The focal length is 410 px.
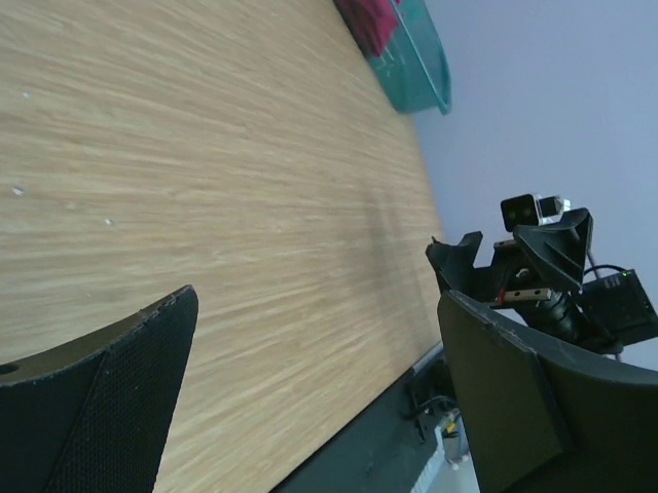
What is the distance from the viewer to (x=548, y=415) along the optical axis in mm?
80

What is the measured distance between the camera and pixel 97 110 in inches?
9.29

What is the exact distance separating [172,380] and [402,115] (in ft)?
2.359

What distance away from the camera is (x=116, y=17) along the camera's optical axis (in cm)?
26.4

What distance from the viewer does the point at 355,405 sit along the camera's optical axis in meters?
0.385

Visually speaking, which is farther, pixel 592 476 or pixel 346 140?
pixel 346 140

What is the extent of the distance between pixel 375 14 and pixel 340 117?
0.718 ft

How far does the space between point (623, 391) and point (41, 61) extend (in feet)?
0.925

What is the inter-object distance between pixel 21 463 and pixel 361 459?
352mm

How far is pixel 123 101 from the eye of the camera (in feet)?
0.830

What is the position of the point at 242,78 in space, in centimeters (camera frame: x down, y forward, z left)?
(-15.4, 36.2, 7.9)

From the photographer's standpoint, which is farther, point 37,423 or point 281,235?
point 281,235

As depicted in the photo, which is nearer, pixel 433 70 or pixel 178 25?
pixel 178 25

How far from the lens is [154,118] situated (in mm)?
270

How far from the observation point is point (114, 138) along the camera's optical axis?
0.790 feet

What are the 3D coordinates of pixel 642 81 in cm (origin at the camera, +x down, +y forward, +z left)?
(-28.3, 67.6, -52.8)

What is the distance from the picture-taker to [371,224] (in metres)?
0.515

